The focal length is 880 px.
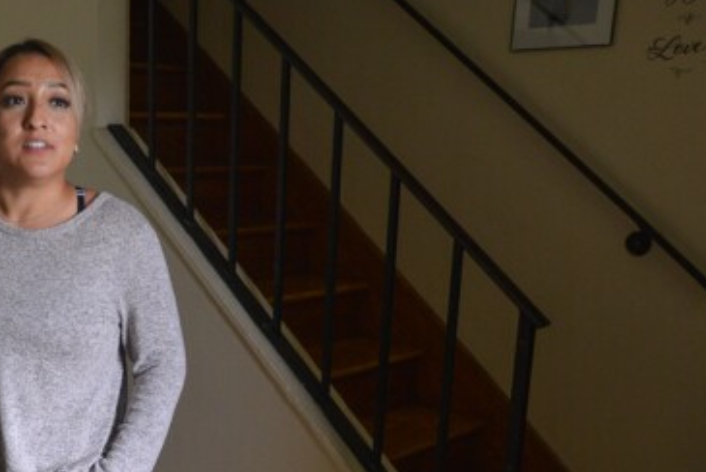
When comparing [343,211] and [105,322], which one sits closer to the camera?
[105,322]

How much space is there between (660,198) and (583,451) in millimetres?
741

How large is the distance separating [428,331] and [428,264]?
22 cm

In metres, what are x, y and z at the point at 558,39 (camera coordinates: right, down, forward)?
(0.53, -0.52, 2.63)

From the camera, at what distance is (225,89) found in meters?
3.34

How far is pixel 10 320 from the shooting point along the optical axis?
4.43 feet

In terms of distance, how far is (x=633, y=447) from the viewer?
8.46 ft

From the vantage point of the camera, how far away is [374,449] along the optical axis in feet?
6.50

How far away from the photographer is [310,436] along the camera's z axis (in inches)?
79.3

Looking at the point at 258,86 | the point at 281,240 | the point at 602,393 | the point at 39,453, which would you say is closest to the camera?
the point at 39,453

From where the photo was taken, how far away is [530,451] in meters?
2.72

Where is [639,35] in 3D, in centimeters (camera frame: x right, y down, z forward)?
(71, -50, 252)

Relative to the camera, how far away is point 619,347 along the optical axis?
8.50 ft

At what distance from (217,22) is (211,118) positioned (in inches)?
16.7

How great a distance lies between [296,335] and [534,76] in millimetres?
990

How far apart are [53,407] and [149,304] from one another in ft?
0.79

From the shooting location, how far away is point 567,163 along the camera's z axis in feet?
8.66

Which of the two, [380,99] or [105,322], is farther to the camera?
[380,99]

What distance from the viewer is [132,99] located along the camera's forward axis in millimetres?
3016

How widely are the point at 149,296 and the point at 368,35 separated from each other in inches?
67.9

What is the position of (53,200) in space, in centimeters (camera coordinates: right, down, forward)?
(-51, -6, 145)

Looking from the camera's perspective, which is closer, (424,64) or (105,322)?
(105,322)

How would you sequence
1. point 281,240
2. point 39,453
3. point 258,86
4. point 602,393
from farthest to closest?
point 258,86 → point 602,393 → point 281,240 → point 39,453
